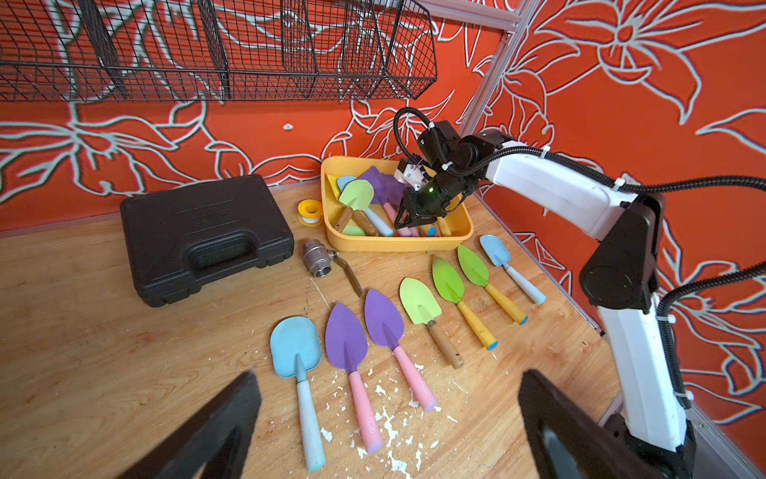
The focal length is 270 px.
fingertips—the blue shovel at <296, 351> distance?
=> 39.7 cm
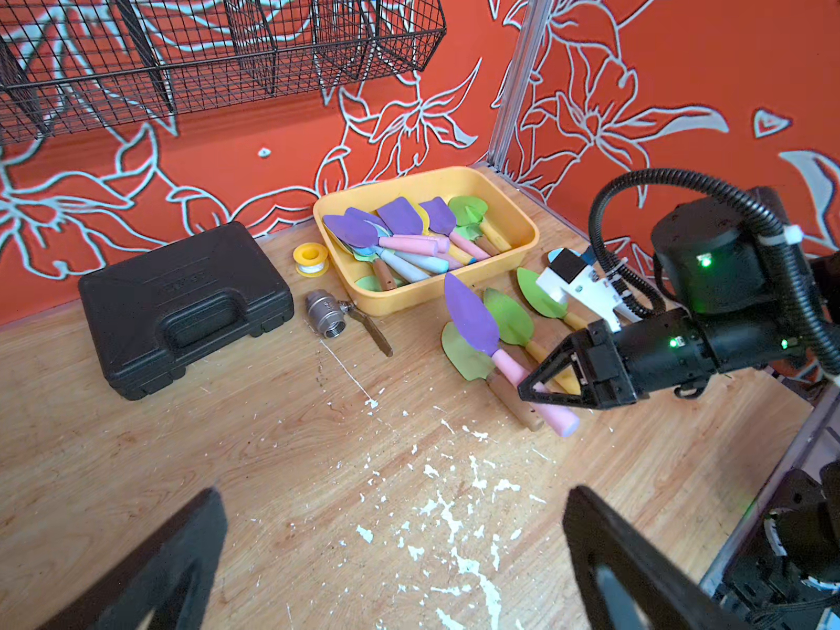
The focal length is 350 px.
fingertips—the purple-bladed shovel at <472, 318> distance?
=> 34.0 cm
